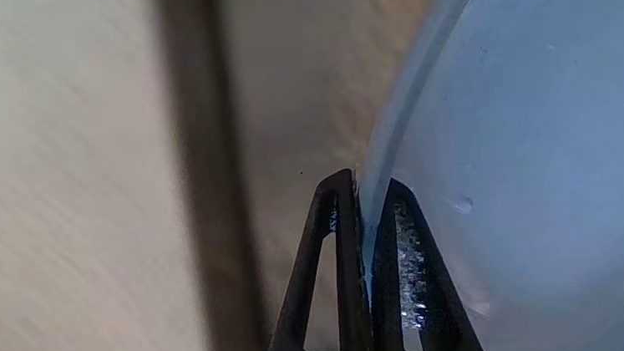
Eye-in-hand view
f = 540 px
Question: Is the camera more than 20 in away from the surface at x=130, y=198? Yes or no?
Answer: No

Question: How far from the camera would you say the surface at x=124, y=257 is? Answer in a sentence.
Answer: The surface at x=124, y=257 appears at a camera distance of 10.9 in.

Question: 5 in: is the surface at x=145, y=239 farther than that from the camera? Yes or no?
Answer: Yes

Question: How far away from the viewer does the surface at x=102, y=236 sit? Answer in a sentence.
Answer: From the viewpoint of this photo, the surface at x=102, y=236 is 10.8 in away.

Question: what depth is the surface at x=38, y=41 at
Answer in a sentence.
Answer: The surface at x=38, y=41 is at a depth of 10.2 in.

Question: Is the surface at x=120, y=191 nearer than 5 in to the camera or not? Yes or no?
Answer: No

Question: distance camera the surface at x=86, y=199
Answer in a sentence.
Answer: The distance from the camera to the surface at x=86, y=199 is 10.7 in.

